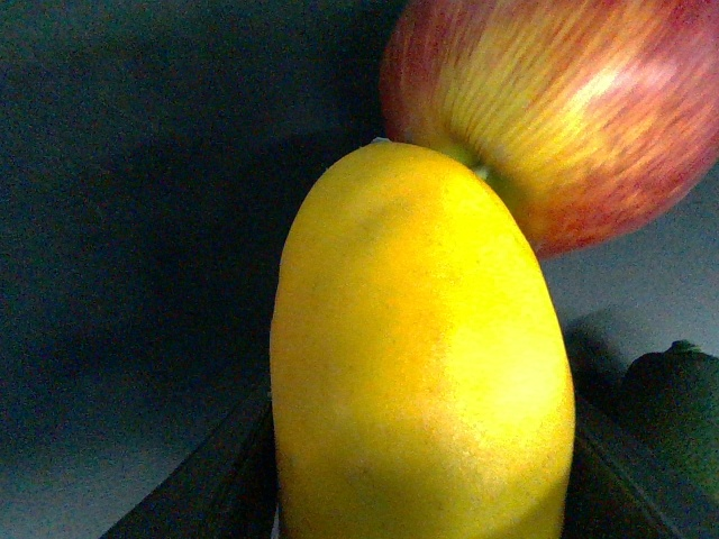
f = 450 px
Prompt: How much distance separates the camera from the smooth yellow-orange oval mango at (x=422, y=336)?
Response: around 6.2 cm

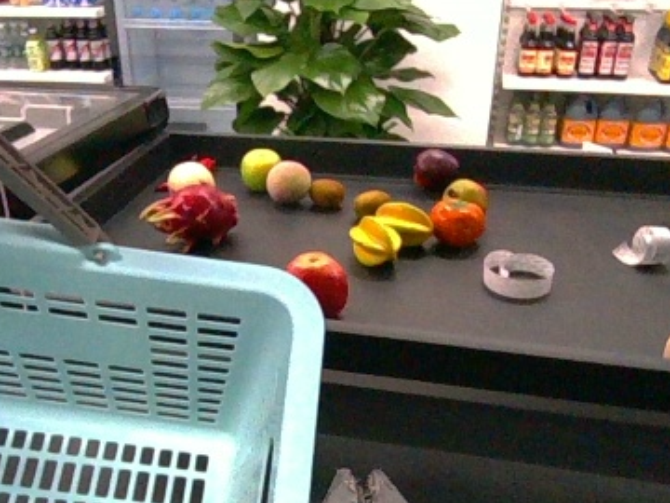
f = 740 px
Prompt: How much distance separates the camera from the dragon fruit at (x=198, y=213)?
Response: around 114.7 cm

